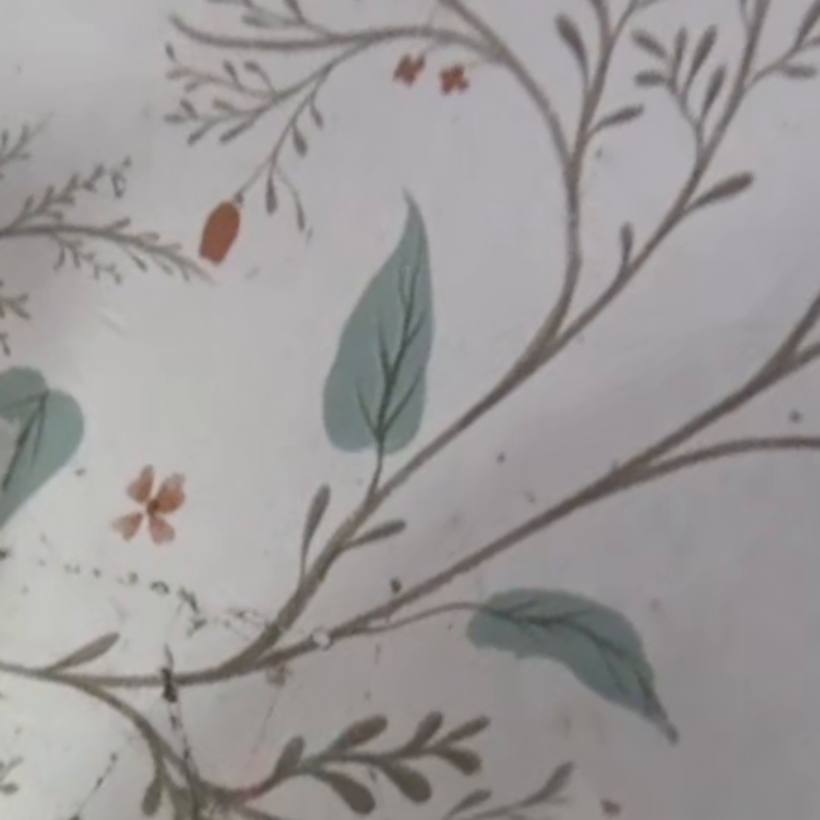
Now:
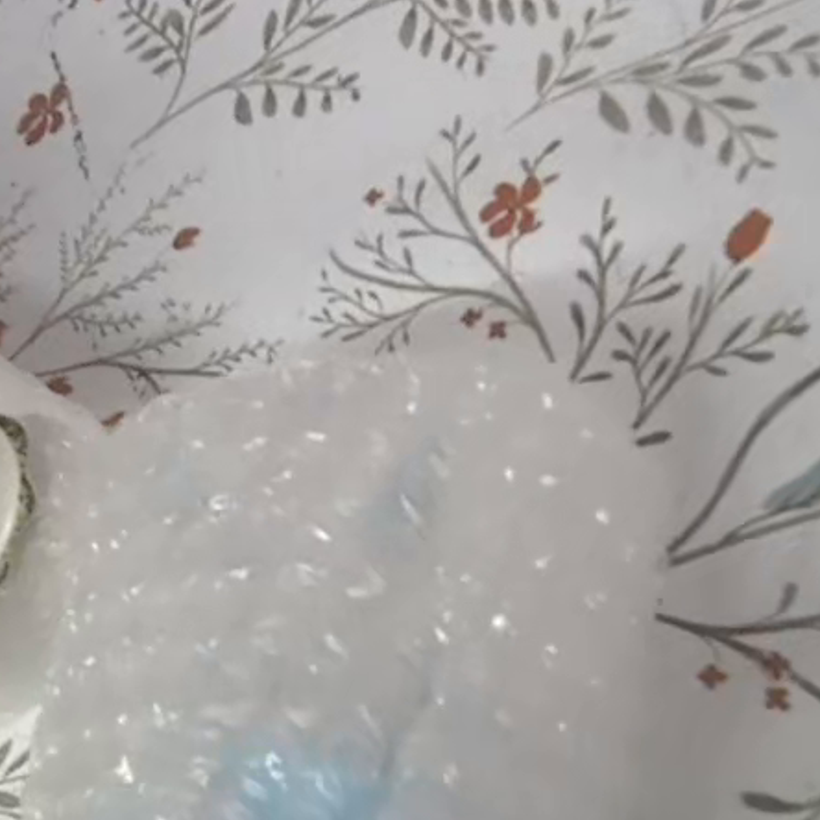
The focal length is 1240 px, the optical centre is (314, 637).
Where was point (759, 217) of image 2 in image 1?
out of view
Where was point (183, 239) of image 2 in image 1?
out of view
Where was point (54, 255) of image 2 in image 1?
out of view
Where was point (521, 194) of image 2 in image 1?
out of view
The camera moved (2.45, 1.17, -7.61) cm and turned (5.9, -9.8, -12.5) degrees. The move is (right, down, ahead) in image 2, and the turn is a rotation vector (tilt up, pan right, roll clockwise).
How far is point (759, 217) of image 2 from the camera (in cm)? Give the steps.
Same point in image 1: out of view, so can't triangulate
Depth: about 22.6 cm
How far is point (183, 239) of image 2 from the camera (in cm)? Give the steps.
Same point in image 1: out of view, so can't triangulate
Depth: about 29.1 cm
